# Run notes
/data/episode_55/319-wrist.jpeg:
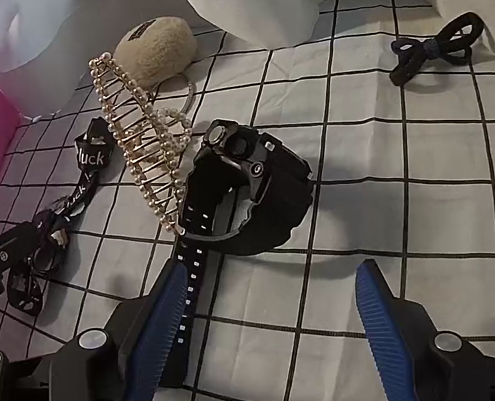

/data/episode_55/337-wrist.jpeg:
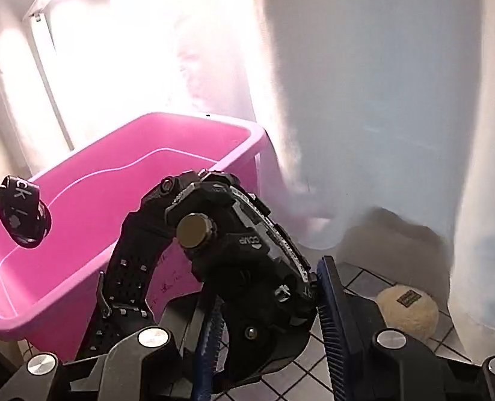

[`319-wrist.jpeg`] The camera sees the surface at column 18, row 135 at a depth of 360 mm.
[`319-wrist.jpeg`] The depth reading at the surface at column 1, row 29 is 260 mm.
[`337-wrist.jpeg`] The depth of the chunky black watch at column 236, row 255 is 98 mm.
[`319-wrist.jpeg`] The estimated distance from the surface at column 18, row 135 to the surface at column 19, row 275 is 207 mm.
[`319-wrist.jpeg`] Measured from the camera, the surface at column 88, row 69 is 364 mm away.
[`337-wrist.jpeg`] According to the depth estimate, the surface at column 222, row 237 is 102 mm from the camera.
